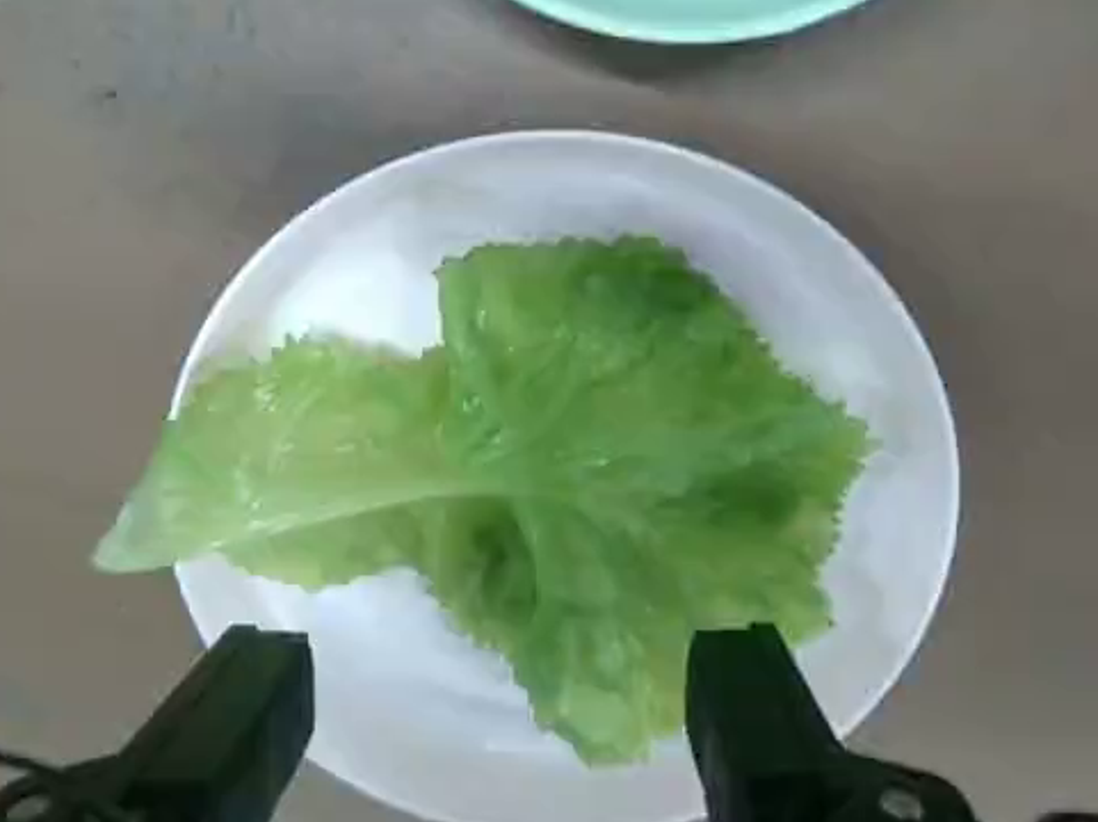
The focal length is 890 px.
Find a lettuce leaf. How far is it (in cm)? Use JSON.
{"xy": [603, 471], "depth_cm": 20.3}
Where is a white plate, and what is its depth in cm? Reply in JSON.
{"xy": [425, 727], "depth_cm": 23.7}
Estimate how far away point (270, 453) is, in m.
0.20
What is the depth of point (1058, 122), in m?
0.19
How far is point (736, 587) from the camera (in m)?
0.21
